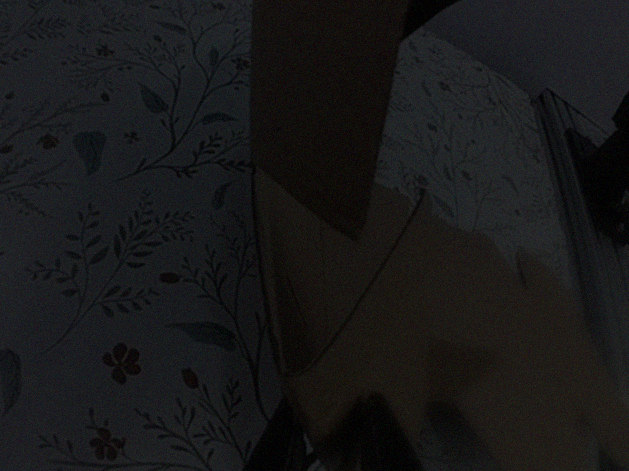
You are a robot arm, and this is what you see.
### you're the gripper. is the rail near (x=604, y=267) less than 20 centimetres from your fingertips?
no

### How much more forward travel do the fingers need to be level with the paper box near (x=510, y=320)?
14.7 centimetres

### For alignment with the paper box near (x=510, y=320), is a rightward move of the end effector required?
yes

